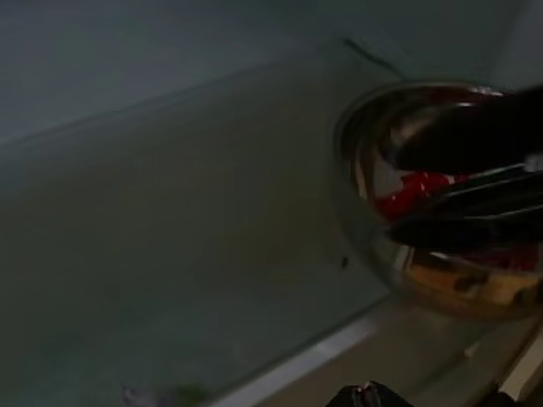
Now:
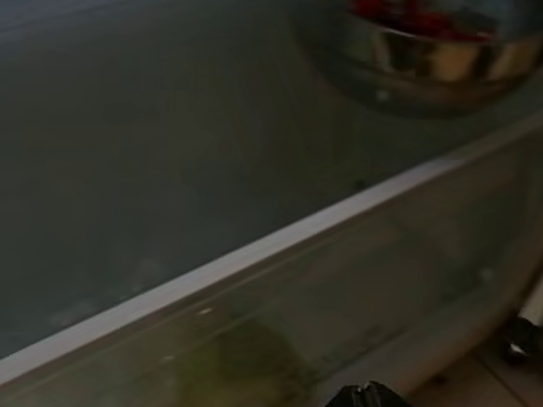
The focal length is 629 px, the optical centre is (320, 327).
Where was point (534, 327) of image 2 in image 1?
[513, 403]
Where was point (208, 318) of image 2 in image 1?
out of view
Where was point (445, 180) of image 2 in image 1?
hidden
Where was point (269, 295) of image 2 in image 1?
out of view
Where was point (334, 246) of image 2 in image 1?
[331, 374]
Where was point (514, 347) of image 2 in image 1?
out of view
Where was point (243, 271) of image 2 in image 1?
out of view
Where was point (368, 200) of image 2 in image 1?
[364, 331]
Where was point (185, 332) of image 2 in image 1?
out of view
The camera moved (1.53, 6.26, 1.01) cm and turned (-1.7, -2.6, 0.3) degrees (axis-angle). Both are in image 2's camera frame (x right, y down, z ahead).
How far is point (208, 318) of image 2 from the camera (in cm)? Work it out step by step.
Same point in image 1: out of view, so can't triangulate
Estimated depth ≈ 32.8 cm
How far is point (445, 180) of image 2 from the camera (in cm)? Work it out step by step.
Same point in image 1: hidden, so can't triangulate
Estimated depth ≈ 38.2 cm
